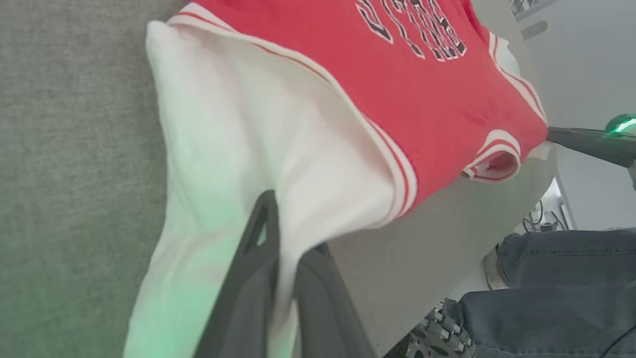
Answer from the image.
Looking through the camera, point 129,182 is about 11.6 centimeters away.
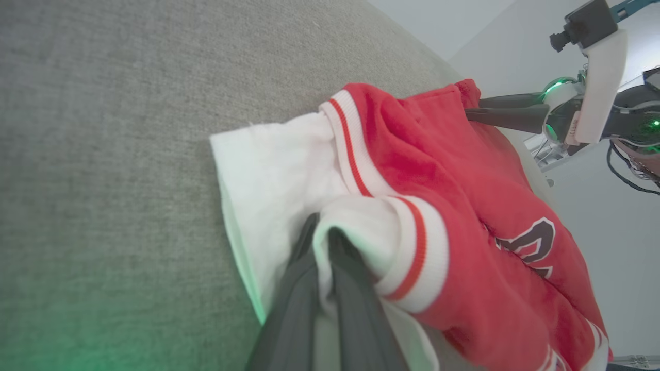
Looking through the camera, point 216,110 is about 8.9 centimeters away.
